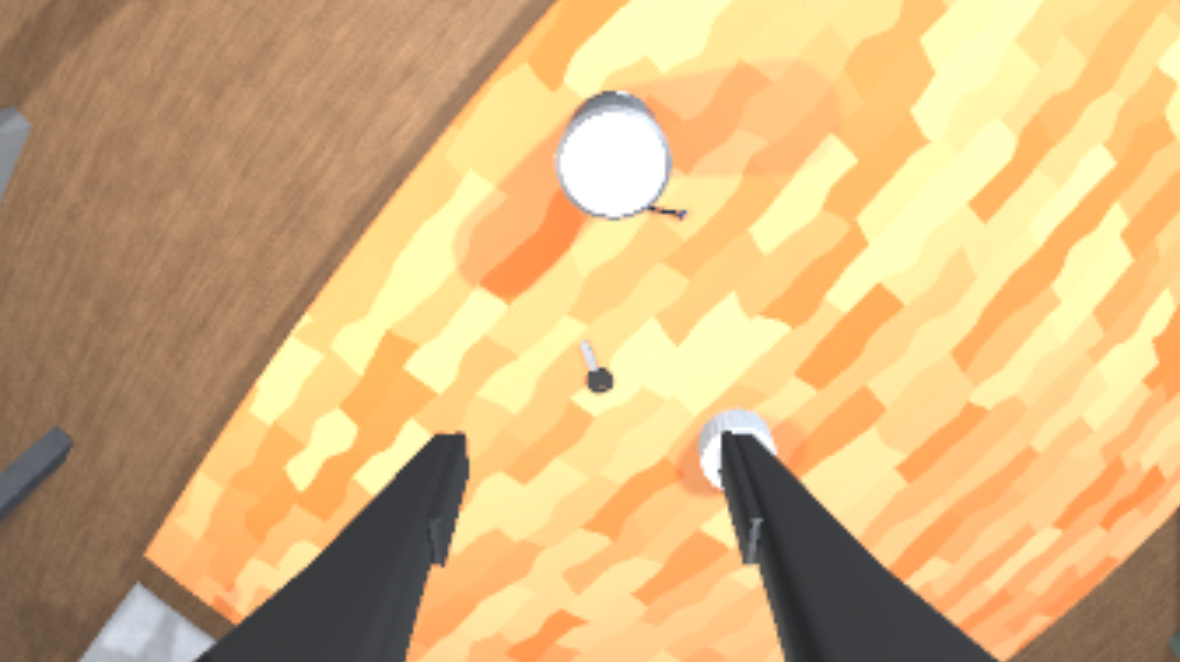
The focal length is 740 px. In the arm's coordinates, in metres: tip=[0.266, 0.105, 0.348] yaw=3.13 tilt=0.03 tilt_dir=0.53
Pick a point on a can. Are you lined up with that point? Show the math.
Can: at (614, 155)
Going straight down, the gripper lands at: (607, 175)
Offset right in the picture ≈ 0.004 m
Offset up in the picture ≈ 0.011 m
Picture right, in the arm's axes = (cos(yaw), sin(yaw)) = (cos(3.13), sin(3.13)) = (-1.000, 0.012)
Picture up, in the arm's axes = (-sin(yaw), cos(yaw)) = (-0.012, -1.000)
Move = offset right × picture right + offset up × picture up = 0.004 × (-1.000, 0.012) + 0.011 × (-0.012, -1.000) = (-0.004, -0.011) m
Target = tip + move = (0.266, 0.105) + (-0.004, -0.011) = (0.262, 0.094) m
Length of the move = √((-0.004)² + (-0.011)²) = 0.012 m
Lined up (within 0.02 m)? 0.012 < 0.02, so yes
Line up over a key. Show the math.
Key: at (597, 373)
Going straight down, the gripper lands at: (607, 175)
Offset right in the picture ≈ -0.008 m
Offset up in the picture ≈ -0.180 m
Picture right, in the arm's axes = (cos(yaw), sin(yaw)) = (cos(3.13), sin(3.13)) = (-1.000, 0.012)
Picture up, in the arm's axes = (-sin(yaw), cos(yaw)) = (-0.012, -1.000)
Move = offset right × picture right + offset up × picture up = -0.008 × (-1.000, 0.012) + (-0.180) × (-0.012, -1.000) = (0.010, 0.180) m
Target = tip + move = (0.266, 0.105) + (0.010, 0.180) = (0.276, 0.285) m
Length of the move = √(0.010² + 0.180²) = 0.180 m
Already lined up (within 0.02 m)? 0.180 ≥ 0.02, so no
